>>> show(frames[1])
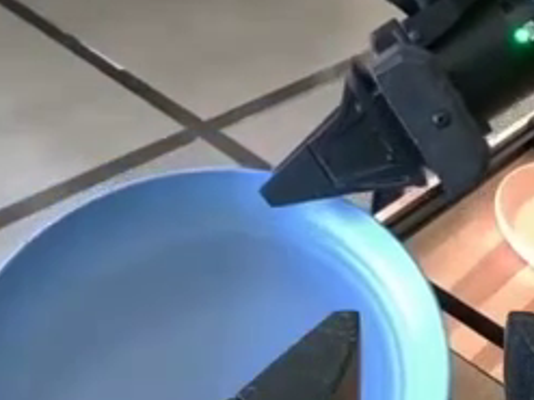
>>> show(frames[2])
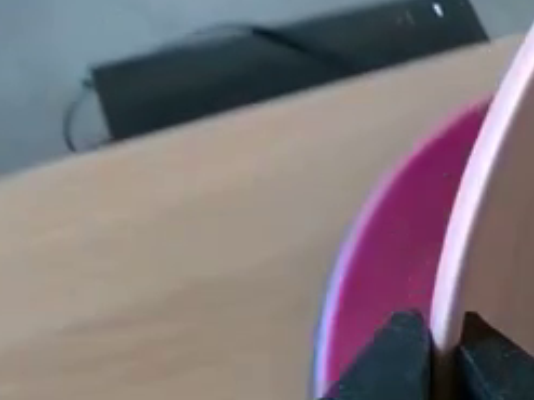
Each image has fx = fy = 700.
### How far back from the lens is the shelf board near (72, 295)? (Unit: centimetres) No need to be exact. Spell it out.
twenty-two centimetres

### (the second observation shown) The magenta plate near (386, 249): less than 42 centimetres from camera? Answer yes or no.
yes

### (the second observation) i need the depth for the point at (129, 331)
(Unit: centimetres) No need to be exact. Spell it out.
twenty-two centimetres

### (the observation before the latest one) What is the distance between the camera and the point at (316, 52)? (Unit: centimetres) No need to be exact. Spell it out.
two hundred ninety-three centimetres

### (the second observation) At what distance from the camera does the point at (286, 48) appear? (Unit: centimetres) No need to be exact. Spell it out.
eighty centimetres

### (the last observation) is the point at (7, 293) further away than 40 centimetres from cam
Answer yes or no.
no

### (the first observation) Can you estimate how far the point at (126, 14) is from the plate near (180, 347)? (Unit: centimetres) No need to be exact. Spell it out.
three hundred two centimetres

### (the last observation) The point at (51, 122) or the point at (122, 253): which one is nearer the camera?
the point at (122, 253)

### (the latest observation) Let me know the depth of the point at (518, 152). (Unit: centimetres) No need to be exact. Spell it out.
nine centimetres

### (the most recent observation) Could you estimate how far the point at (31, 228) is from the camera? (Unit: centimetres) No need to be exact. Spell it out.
twenty-two centimetres

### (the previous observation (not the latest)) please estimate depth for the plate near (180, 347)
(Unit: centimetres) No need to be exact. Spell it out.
thirty-three centimetres

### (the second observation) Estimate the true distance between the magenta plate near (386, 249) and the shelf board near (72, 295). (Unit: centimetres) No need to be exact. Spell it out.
ten centimetres

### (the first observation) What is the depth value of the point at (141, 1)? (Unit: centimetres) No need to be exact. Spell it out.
three hundred twenty-eight centimetres

